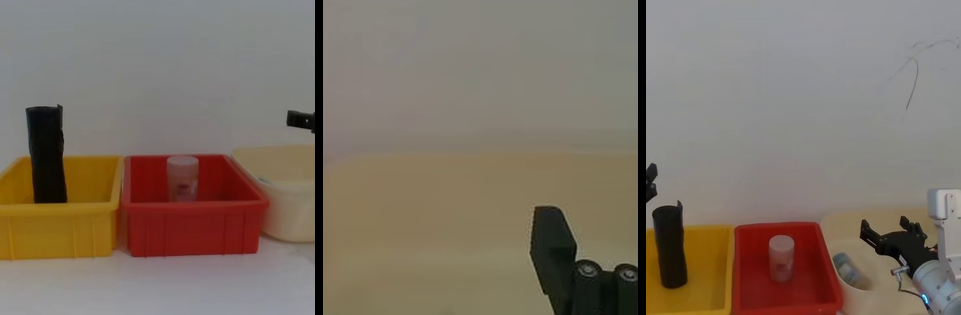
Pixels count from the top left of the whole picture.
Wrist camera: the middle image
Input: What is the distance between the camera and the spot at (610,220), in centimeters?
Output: 38.1
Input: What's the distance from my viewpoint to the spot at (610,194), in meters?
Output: 0.372
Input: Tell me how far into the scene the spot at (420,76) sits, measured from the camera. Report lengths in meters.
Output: 0.382
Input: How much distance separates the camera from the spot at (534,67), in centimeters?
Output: 38.2
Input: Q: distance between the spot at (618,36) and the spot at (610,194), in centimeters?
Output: 10.1
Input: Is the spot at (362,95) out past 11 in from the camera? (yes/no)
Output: yes
